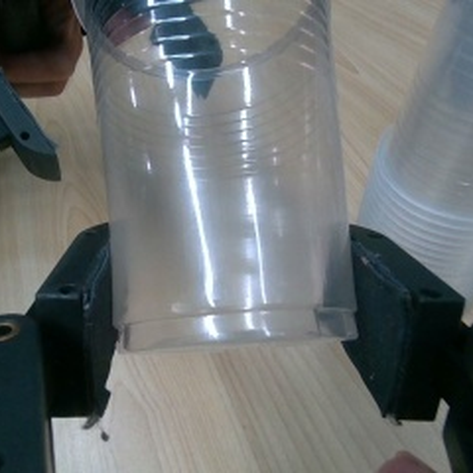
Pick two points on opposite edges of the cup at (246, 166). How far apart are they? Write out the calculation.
Actual size ≈ 4.8 cm
Edges: (105, 179), (342, 158)
Size in the image = √((342 - 105)² + (179 - 158)²) = 238 px
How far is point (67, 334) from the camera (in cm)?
7.2
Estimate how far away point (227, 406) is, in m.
0.223
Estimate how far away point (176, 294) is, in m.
0.077
